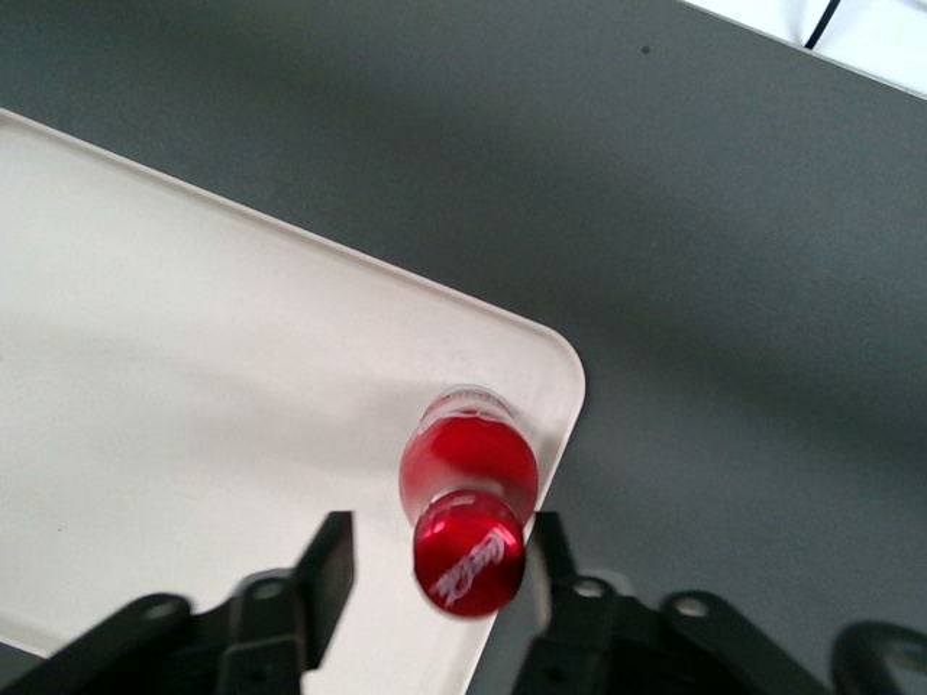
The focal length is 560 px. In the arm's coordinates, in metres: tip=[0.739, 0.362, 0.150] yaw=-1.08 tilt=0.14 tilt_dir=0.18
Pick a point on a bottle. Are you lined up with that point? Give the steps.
Bottle: at (468, 469)
Where the gripper would land: (435, 539)
Gap right in the image: about 0.010 m
Gap up in the image: about 0.017 m
Image right, in the arm's axes = (cos(yaw), sin(yaw)) = (cos(-1.08), sin(-1.08)) = (0.471, -0.882)
Image up, in the arm's axes = (-sin(yaw), cos(yaw)) = (0.882, 0.471)
Move = gap right * image right + gap up * image up = 0.010 * (0.471, -0.882) + 0.017 * (0.882, 0.471) = (0.020, -0.001) m
Target = tip + move = (0.739, 0.362) + (0.020, -0.001) = (0.759, 0.361) m
Length of the move = sqrt(0.020^2 + (-0.001)^2) = 0.02002 m
Lined up (within 0.02 m)? 0.02002 >= 0.02, so no
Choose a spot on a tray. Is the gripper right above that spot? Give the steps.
Tray: at (220, 375)
Where the gripper would land: (435, 539)
Gap right in the image: about -0.122 m
Gap up in the image: about 0.040 m
Image right, in the arm's axes = (cos(yaw), sin(yaw)) = (cos(-1.08), sin(-1.08)) = (0.471, -0.882)
Image up, in the arm's axes = (-sin(yaw), cos(yaw)) = (0.882, 0.471)
Move = gap right * image right + gap up * image up = -0.122 * (0.471, -0.882) + 0.040 * (0.882, 0.471) = (-0.022, 0.126) m
Target = tip + move = (0.739, 0.362) + (-0.022, 0.126) = (0.717, 0.488) m
Length of the move = sqrt((-0.022)^2 + 0.126^2) = 0.128 m
Lined up (within 0.02 m)? 0.128 >= 0.02, so no
